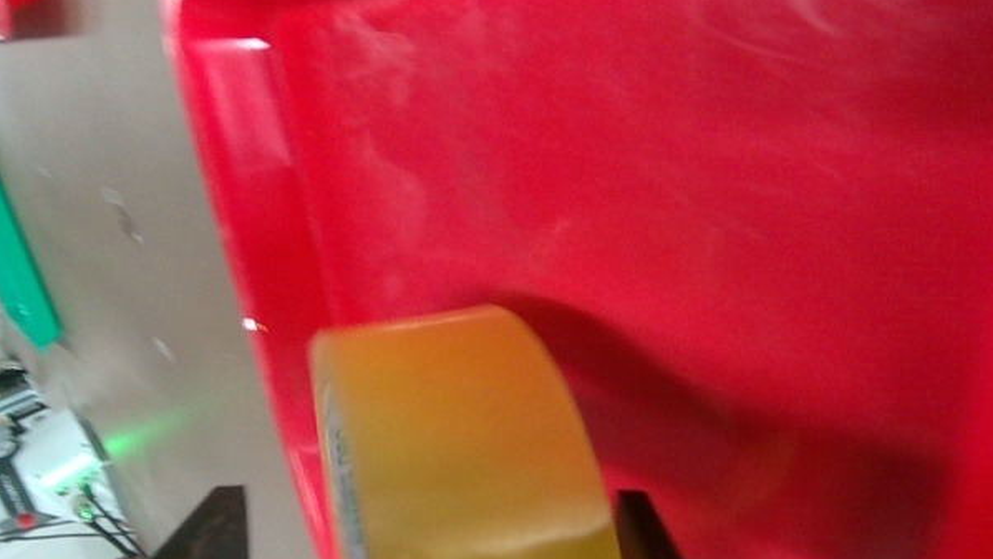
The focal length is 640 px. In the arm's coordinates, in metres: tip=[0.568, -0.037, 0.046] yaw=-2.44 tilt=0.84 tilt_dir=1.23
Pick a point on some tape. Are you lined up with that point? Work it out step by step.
Tape: at (473, 511)
Where the gripper would land if lowered vertically: (437, 506)
Offset right in the picture ~ 0.025 m
Offset up in the picture ~ 0.028 m
Picture right, in the arm's axes = (cos(yaw), sin(yaw)) = (cos(-2.44), sin(-2.44)) = (-0.764, -0.645)
Picture up, in the arm's axes = (-sin(yaw), cos(yaw)) = (0.645, -0.764)
Move = offset right * picture right + offset up * picture up = 0.025 * (-0.764, -0.645) + 0.028 * (0.645, -0.764) = (-0.001, -0.038) m
New position = tip + move = (0.568, -0.037) + (-0.001, -0.038) = (0.567, -0.075) m
Distance to move = sqrt((-0.001)**2 + (-0.038)**2) = 0.038 m
Lined up (within 0.02 m)? 0.038 >= 0.02, so no
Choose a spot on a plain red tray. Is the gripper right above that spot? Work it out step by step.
Plain red tray: at (680, 116)
Where the gripper would land if lowered vertically: (437, 506)
Offset right in the picture ~ 0.028 m
Offset up in the picture ~ 0.095 m
Picture right, in the arm's axes = (cos(yaw), sin(yaw)) = (cos(-2.44), sin(-2.44)) = (-0.764, -0.645)
Picture up, in the arm's axes = (-sin(yaw), cos(yaw)) = (0.645, -0.764)
Move = offset right * picture right + offset up * picture up = 0.028 * (-0.764, -0.645) + 0.095 * (0.645, -0.764) = (0.040, -0.091) m
New position = tip + move = (0.568, -0.037) + (0.040, -0.091) = (0.608, -0.128) m
Distance to move = sqrt(0.040**2 + (-0.091)**2) = 0.099 m
Lined up (within 0.02 m)? 0.099 >= 0.02, so no
